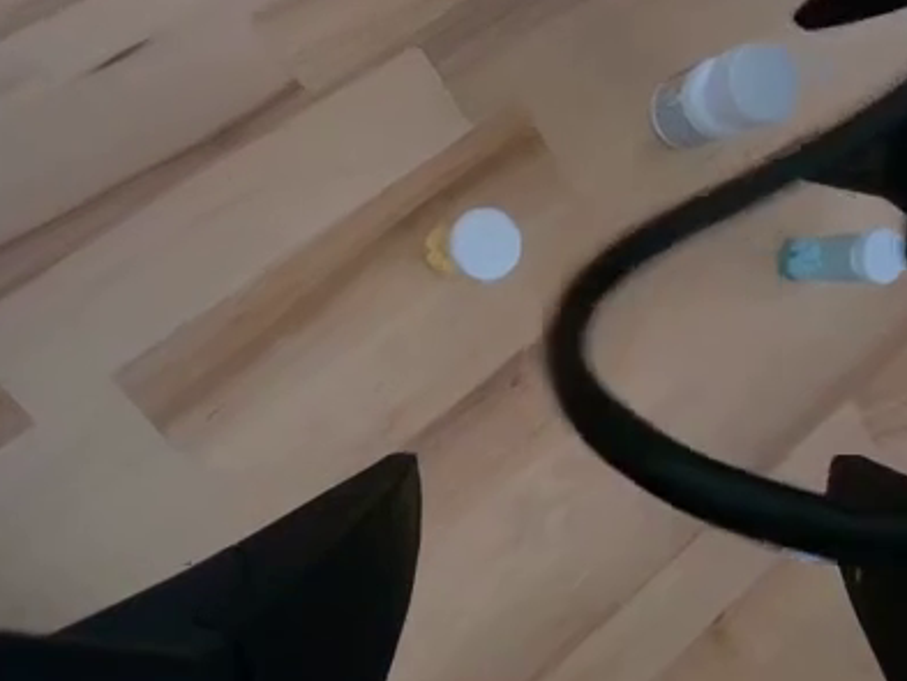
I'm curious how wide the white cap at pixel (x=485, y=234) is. Roughly 1 inch.
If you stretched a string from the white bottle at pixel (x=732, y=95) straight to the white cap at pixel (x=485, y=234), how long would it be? Straight line: 5 inches.
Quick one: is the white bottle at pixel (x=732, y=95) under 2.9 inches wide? Yes
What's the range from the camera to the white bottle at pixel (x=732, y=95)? Depth: 12 inches.
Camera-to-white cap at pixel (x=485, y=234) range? Roughly 11 inches from the viewpoint.
